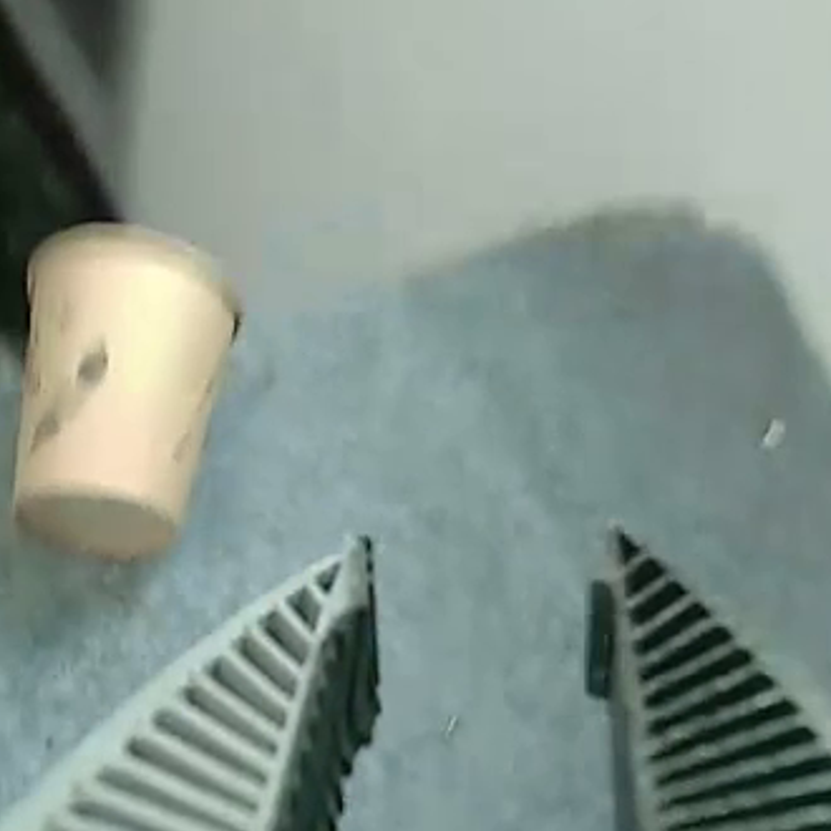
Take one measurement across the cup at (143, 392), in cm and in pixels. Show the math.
Physical span: about 5.8 cm
Endpoints: (24, 385), (215, 397)
Span in the image = sqrt((215 - 24)^2 + (397 - 385)^2) = 191 px
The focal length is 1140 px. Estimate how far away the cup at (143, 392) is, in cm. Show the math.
Depth = focal length * physical span / span in the image = 1140 * 5.8 / 191 = 34.6 cm
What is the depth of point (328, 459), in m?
0.427
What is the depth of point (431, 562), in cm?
41.2
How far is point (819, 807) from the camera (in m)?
0.090
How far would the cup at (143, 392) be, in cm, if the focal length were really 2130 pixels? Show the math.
Depth = focal length * physical span / span in the image = 2130 * 5.8 / 191 = 64.7 cm
